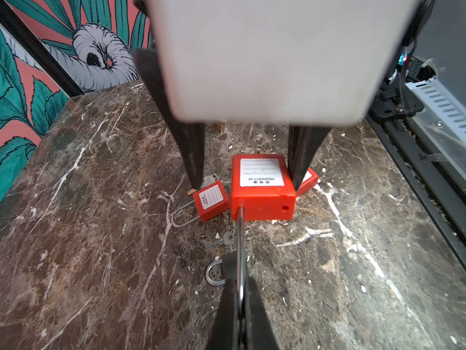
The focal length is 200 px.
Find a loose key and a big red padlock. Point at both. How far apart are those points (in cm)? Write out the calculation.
Loose key: pixel (222, 241), depth ~ 26.5 cm
Big red padlock: pixel (264, 192), depth ~ 11.8 cm
Difference across the image ~ 8.2 cm
Depth difference = 26.5 - 11.8 = 14.7 cm
Straight-line distance = sqrt(difference across the image**2 + depth difference**2) = sqrt(8.2**2 + 14.7**2) = 16.8 cm
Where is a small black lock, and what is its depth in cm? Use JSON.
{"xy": [224, 271], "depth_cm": 23.5}
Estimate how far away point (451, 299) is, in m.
0.19
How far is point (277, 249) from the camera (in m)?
0.25
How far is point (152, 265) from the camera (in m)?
0.27
